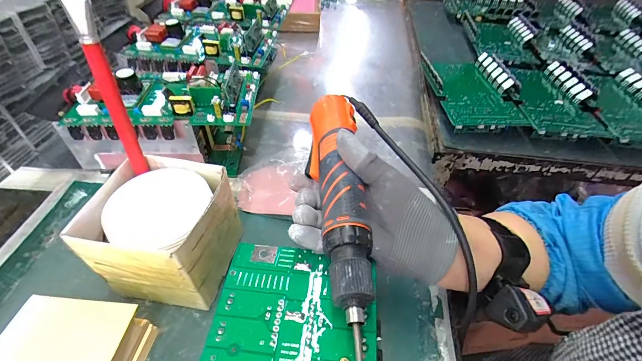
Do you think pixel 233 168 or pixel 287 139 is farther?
pixel 287 139

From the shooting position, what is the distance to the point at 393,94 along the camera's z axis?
627mm

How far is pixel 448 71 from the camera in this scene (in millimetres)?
657

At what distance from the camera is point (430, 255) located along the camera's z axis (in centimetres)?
26.5

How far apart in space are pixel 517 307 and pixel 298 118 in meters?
0.42

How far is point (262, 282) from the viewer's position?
269mm

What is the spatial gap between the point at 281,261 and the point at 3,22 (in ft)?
1.65

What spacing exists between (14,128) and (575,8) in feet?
4.62

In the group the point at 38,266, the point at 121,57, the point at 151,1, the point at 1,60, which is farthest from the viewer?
the point at 151,1

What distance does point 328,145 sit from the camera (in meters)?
0.31

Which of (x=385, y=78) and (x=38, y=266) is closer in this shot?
(x=38, y=266)

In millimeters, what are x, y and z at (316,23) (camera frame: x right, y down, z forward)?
(-12, -387, 805)

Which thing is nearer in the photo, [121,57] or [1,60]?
[1,60]

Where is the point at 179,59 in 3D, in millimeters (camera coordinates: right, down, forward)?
(-226, -192, 520)

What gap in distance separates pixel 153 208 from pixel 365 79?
1.576ft

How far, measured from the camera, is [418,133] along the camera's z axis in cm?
54.4

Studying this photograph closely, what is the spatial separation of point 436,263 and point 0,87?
1.876ft

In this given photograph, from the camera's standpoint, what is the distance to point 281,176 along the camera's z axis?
0.39m

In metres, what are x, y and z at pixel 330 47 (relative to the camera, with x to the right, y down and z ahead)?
(0.024, -0.353, 0.866)

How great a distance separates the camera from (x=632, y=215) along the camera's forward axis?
0.26 m

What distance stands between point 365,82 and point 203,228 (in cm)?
46.5

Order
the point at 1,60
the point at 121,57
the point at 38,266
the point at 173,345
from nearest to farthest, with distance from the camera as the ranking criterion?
the point at 173,345, the point at 38,266, the point at 1,60, the point at 121,57

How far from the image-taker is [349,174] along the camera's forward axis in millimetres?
282
